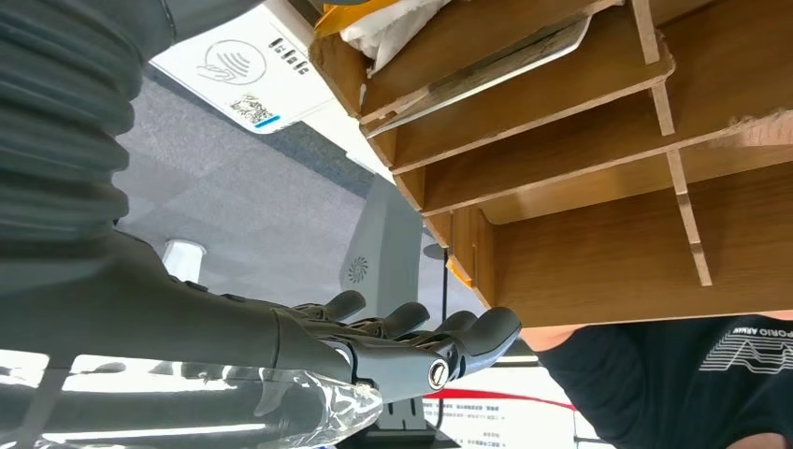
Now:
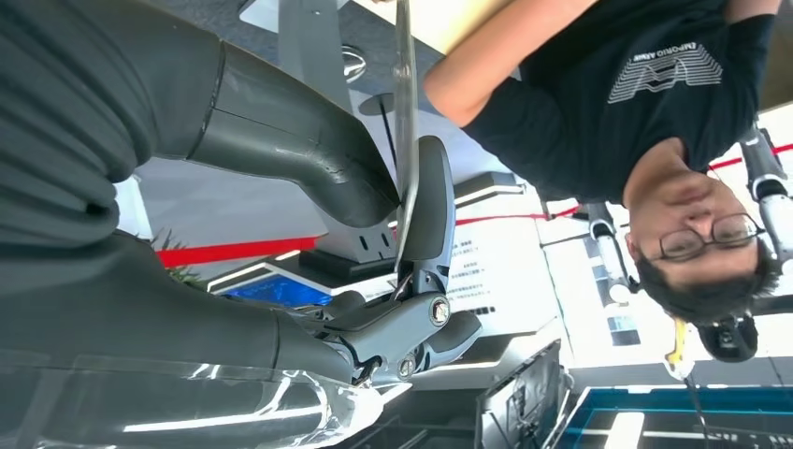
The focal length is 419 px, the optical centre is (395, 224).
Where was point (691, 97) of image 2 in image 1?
out of view
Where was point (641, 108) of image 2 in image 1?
[737, 387]
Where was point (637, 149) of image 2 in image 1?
[727, 431]
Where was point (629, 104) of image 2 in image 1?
[724, 377]
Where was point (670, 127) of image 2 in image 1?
[771, 418]
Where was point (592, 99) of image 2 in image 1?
[679, 358]
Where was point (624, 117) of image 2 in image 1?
[715, 389]
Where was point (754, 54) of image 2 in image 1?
out of view
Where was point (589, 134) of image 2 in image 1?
[671, 396]
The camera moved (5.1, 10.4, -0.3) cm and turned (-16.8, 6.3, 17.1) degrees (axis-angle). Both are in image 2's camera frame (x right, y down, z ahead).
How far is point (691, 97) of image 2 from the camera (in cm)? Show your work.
In image 1: out of view, so can't triangulate
Depth by eye ≈ 77.2 cm
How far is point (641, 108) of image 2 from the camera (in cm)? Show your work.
In image 1: (737, 387)
Lens distortion: small
Corrected for the turn = (737, 387) rotated by (16.8, -6.3, -17.1) degrees = (669, 164)
Shift in y = 164 − 108 = 56 px
Pixels from centre = 164 − 224 = -60 px
Depth = (focal length × move down − pixels from centre × move ahead) / shift = (419 × 10.4 − (-60) × (-0.3)) / 56 = (4357.6 − 18) / 56 = 4339.6 / 56 = 77.5 cm
